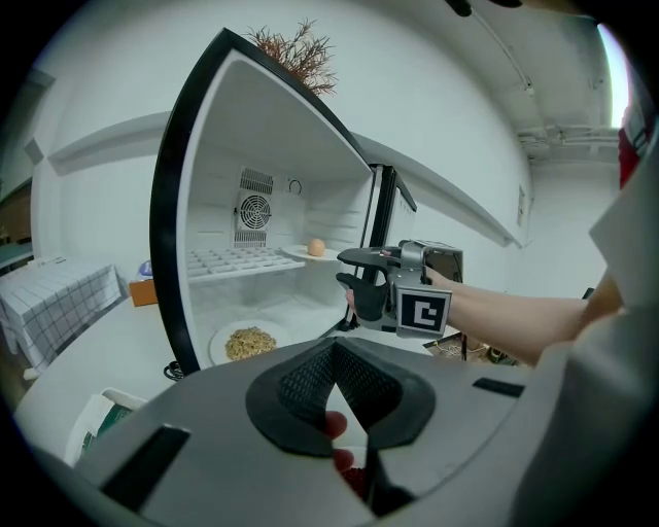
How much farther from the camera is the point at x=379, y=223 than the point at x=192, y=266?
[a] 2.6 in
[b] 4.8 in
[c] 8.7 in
[c]
